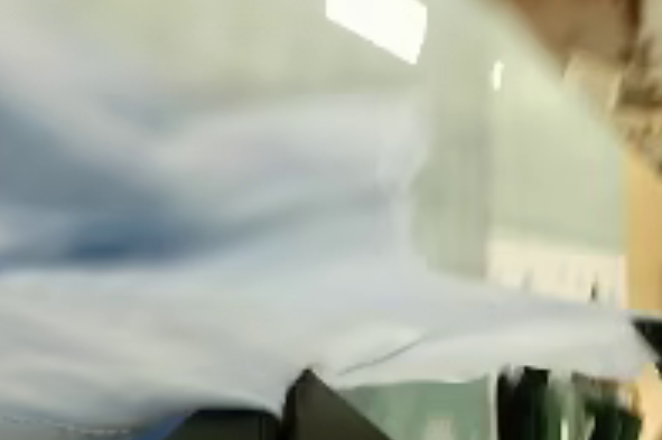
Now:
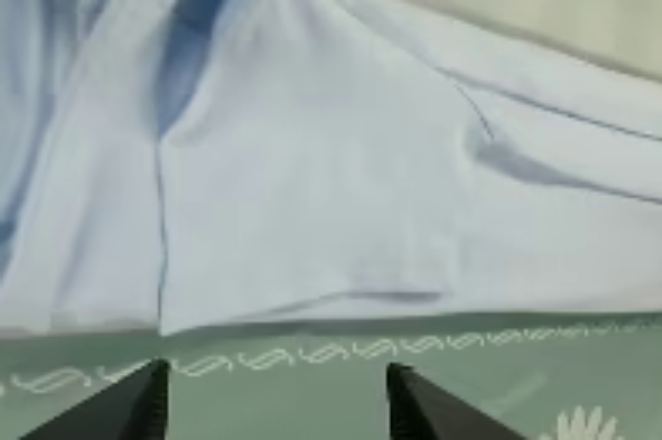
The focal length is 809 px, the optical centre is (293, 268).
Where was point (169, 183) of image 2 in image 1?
out of view
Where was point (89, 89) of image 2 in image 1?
out of view
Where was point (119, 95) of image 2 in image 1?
out of view
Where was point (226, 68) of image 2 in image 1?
out of view
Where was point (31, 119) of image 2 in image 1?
out of view
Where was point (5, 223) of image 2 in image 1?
out of view
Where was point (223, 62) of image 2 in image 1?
out of view
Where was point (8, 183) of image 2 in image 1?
out of view
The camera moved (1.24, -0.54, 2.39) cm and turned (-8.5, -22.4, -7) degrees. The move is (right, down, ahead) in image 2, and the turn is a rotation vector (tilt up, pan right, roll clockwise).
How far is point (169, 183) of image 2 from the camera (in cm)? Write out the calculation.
Same point in image 1: out of view, so can't triangulate
Depth: about 34.6 cm
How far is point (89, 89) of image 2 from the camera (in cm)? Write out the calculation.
Same point in image 1: out of view, so can't triangulate
Depth: about 32.0 cm
